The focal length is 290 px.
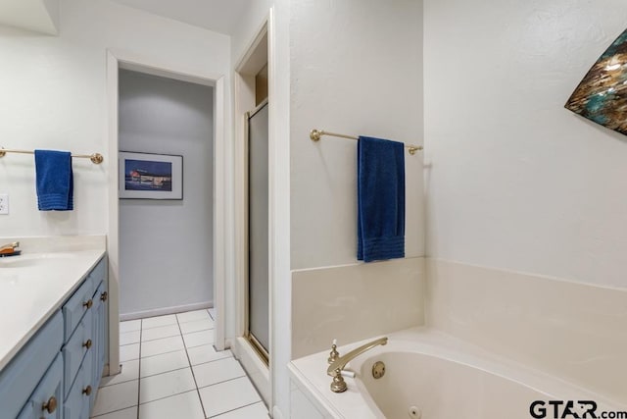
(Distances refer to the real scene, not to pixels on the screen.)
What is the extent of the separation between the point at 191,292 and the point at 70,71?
2199 millimetres

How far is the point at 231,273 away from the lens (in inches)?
88.7

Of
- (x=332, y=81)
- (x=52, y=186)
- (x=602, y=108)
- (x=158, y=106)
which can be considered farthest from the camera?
(x=158, y=106)

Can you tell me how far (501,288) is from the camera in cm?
134

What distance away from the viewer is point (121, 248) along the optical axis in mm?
2801

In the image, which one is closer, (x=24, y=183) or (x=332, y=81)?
(x=332, y=81)

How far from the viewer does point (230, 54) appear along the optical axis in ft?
7.47

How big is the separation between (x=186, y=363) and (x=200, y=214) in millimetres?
1525

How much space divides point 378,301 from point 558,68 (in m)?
1.29

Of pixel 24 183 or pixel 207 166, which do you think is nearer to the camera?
pixel 24 183

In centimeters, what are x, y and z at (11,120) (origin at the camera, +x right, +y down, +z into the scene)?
(-177, -52, 169)

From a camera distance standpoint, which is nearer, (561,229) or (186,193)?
(561,229)

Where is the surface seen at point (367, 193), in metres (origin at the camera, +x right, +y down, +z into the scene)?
(0.27, -0.08, 1.43)

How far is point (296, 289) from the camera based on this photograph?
1329 millimetres

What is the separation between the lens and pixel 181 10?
2.00 meters

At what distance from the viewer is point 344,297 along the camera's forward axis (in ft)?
4.73

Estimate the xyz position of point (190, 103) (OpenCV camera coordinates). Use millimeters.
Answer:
(-1301, -1119, 3049)

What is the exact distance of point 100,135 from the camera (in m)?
1.89

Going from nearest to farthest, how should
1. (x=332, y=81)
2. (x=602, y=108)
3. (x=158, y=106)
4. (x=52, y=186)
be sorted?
(x=602, y=108)
(x=332, y=81)
(x=52, y=186)
(x=158, y=106)

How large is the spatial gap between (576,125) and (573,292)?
64cm

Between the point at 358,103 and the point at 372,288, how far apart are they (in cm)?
97

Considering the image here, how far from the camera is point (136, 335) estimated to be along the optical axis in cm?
251

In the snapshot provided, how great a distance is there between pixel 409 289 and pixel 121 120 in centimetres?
295
